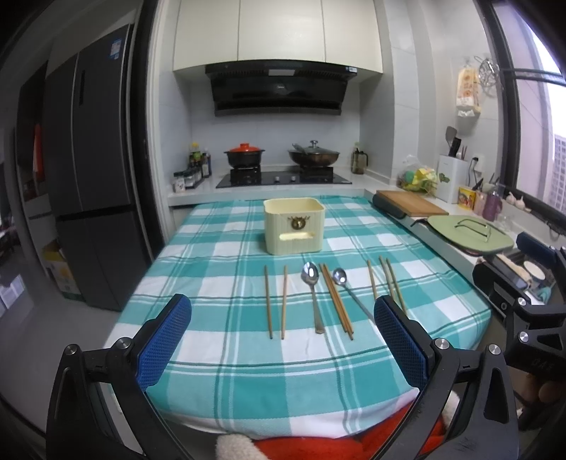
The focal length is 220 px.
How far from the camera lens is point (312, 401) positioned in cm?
23.5

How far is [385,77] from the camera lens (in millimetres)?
961

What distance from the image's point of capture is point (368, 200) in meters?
1.050

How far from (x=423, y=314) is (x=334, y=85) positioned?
138.6 cm

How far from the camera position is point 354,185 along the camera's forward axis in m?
1.135

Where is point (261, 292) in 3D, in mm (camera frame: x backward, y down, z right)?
(-463, 126, -42)

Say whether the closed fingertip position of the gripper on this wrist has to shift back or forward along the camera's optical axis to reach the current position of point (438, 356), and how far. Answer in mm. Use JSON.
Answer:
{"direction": "back", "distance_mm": 75}

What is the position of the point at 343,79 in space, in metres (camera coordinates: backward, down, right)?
(-1.103, -0.989, 0.397)

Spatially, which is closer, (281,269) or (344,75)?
(281,269)

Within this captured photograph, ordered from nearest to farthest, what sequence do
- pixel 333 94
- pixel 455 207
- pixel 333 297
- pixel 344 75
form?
pixel 333 297 → pixel 455 207 → pixel 344 75 → pixel 333 94

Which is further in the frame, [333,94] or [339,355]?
[333,94]

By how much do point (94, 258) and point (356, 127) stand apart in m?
2.076

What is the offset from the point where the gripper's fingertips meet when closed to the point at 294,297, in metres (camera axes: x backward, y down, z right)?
(-0.315, 0.097, 0.028)

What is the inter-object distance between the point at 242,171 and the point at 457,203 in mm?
1251

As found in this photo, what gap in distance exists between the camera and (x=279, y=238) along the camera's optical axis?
0.580m

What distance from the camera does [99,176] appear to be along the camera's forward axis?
2.747ft

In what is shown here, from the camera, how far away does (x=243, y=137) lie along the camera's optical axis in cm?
143.8

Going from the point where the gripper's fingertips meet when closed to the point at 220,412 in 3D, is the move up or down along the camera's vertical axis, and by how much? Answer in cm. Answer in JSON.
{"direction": "down", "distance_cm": 20.6}

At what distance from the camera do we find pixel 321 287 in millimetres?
471

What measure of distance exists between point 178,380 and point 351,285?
0.405 metres

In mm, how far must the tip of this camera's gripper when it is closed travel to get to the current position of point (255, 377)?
230

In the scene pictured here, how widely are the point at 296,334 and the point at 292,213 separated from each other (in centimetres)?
30.2

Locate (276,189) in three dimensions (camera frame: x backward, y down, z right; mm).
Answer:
(-1058, -222, -21)

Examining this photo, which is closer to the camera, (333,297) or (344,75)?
(333,297)

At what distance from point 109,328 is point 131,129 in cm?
128.9

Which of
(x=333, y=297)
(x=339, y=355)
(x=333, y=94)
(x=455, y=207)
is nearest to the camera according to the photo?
(x=339, y=355)

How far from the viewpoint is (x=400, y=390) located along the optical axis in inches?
8.94
